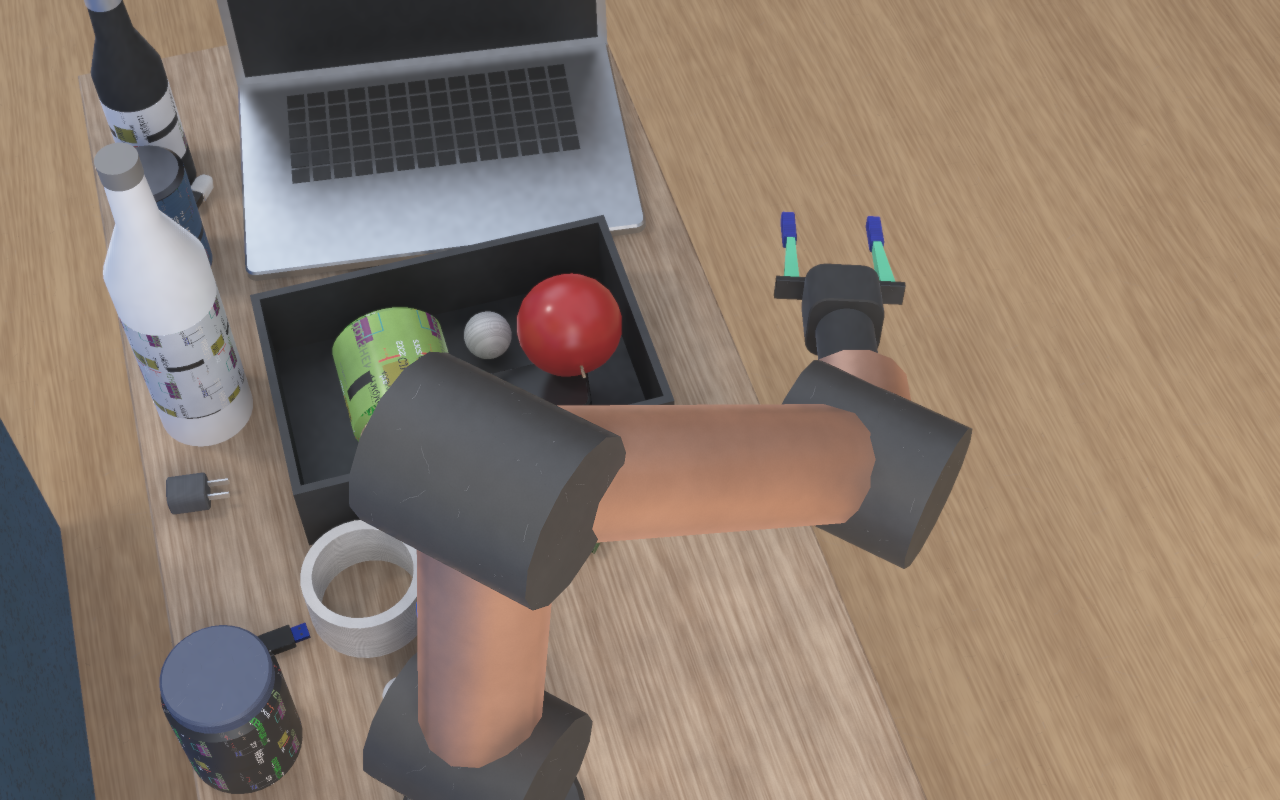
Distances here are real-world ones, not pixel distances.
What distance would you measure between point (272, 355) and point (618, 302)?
28.8 centimetres

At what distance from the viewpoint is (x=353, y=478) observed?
0.87 meters

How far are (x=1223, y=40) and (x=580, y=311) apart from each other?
1.80 metres

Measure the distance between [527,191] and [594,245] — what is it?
0.12m

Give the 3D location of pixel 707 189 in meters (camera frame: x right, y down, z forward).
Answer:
(0.101, -0.316, 2.572)

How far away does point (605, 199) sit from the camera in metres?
1.54

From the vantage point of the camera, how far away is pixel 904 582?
2188 mm

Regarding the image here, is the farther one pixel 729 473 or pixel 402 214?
pixel 402 214

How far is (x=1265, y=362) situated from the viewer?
2387mm

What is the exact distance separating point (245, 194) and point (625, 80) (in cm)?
125.2

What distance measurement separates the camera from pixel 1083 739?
206.5cm

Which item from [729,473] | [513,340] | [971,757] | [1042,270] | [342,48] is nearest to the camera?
[729,473]

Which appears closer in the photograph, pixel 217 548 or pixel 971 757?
pixel 217 548

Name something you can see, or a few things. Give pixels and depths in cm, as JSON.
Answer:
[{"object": "laptop", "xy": [421, 127], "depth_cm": 158.7}]

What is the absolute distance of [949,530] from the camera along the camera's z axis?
2.23m

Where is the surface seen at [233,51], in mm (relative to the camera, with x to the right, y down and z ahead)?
(-378, -324, 1591)

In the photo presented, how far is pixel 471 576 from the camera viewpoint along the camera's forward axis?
34.76 inches

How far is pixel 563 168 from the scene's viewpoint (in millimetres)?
1559
